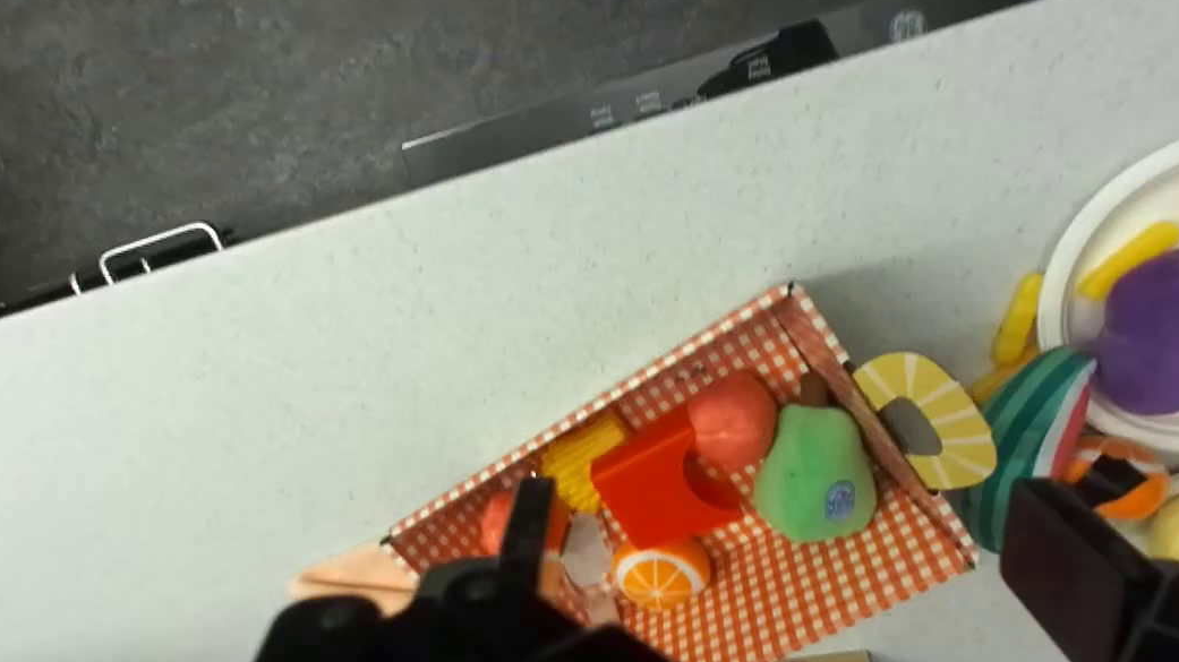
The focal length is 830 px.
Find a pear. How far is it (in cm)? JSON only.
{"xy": [817, 475], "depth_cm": 44.4}
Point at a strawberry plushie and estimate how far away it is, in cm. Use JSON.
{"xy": [733, 420], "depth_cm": 44.9}
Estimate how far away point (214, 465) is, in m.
0.573
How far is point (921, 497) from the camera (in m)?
0.428
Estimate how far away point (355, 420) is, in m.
0.544
